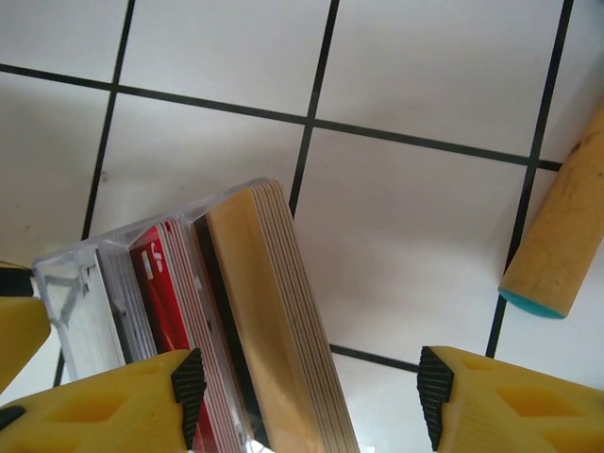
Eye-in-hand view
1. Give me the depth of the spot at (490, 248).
6.4 inches
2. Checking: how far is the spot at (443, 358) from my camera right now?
3.2 inches
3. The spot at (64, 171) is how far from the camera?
7.3 inches
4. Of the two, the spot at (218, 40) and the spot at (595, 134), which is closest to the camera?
The spot at (595, 134)
